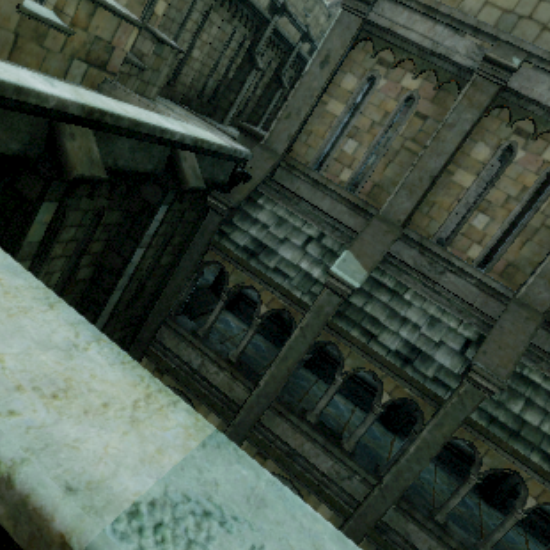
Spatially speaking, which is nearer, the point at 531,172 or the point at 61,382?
the point at 61,382

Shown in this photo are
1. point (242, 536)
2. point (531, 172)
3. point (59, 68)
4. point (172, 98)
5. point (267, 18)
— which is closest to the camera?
point (242, 536)

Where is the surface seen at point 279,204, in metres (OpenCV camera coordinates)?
(0.01, -1.69, 13.78)

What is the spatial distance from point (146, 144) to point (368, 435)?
11614 mm

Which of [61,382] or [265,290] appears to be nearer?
[61,382]

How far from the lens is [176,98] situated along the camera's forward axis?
18406mm

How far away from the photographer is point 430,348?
41.3 feet

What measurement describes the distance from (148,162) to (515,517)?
999 cm

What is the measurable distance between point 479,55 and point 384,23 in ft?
6.80

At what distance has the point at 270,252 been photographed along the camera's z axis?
1316 cm

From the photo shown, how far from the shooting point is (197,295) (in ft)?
60.5

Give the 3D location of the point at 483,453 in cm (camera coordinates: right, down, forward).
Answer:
(402, 355, 1235)

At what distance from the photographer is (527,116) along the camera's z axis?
1249 cm

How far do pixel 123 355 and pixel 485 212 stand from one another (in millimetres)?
12015

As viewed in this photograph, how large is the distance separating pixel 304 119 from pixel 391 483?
323 inches

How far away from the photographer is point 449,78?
504 inches

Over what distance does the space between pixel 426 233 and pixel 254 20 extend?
1108 cm

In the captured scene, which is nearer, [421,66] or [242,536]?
[242,536]

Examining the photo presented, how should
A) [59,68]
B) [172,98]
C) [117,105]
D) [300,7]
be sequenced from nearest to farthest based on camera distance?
1. [117,105]
2. [59,68]
3. [172,98]
4. [300,7]

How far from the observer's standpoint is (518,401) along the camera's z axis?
12.3 metres

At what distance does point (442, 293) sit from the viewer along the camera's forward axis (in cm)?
1322

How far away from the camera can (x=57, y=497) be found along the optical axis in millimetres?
1332

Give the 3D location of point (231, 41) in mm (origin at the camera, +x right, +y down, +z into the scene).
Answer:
(-1592, -8012, 19382)
